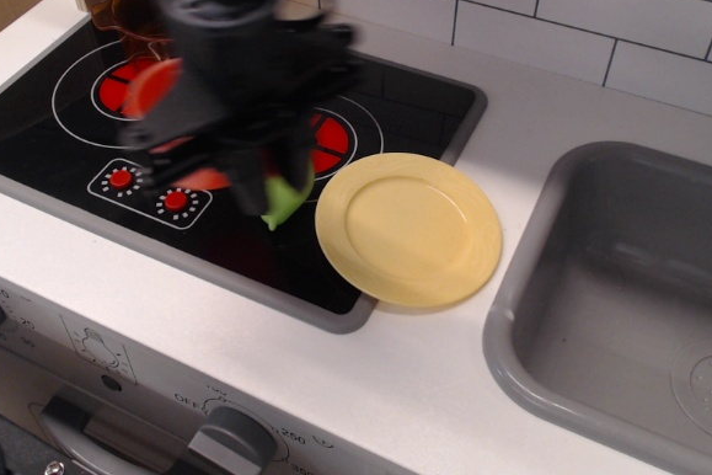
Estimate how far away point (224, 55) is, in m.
0.256
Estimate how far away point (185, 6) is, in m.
0.243
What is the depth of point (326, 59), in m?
0.293
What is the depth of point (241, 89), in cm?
27.2
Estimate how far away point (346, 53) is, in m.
0.306
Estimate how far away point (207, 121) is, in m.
0.274
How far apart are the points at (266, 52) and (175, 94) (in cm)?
4.1
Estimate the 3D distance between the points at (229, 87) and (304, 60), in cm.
3.7
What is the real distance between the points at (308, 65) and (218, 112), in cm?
4.0
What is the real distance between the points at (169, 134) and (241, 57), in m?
0.039
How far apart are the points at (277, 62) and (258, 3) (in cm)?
3.4
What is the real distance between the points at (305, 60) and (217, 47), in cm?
4.8
